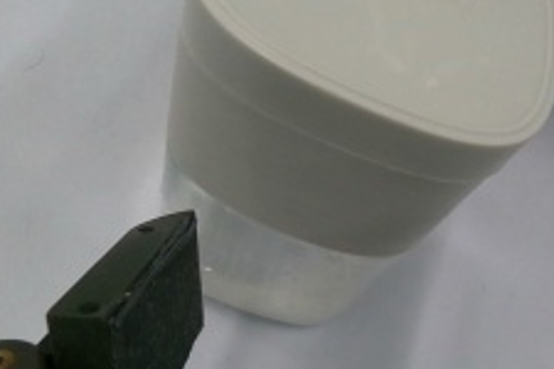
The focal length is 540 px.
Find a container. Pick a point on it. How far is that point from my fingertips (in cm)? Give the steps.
Where the fingertips would meet: at (377, 248), depth ≈ 11.2 cm
Container: at (368, 67), depth ≈ 9.4 cm
Forward = object depth - fingertip depth = 9.4 - 11.2 = -1.8 cm
Right of the fingertips ≈ -0.3 cm
Down from the fingertips ≈ -3.2 cm
Straight-line distance = √(forward² + right² + down²) = √((-1.8)² + (-0.3)² + (-3.2)²) = 3.7 cm
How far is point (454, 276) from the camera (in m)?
0.219
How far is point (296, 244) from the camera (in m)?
0.142
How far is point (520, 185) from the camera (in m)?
0.252
